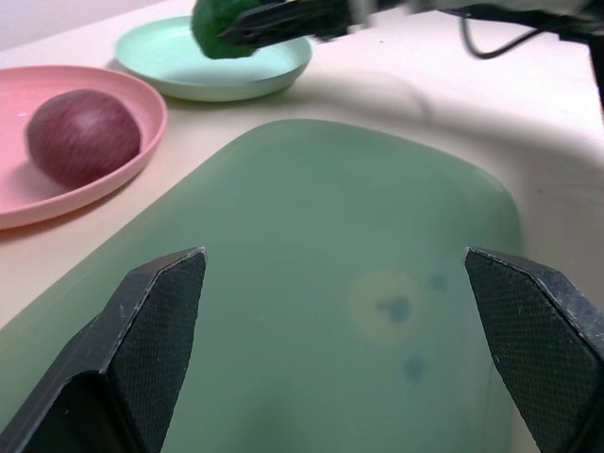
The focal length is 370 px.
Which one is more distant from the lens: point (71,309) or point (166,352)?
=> Point (71,309), it's more distant.
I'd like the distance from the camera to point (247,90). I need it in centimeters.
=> Maybe 32.1 centimeters.
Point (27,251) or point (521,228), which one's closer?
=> That's point (27,251).
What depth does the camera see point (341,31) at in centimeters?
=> Close to 27.3 centimeters.
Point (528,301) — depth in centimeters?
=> Somewhere near 7.4 centimeters.
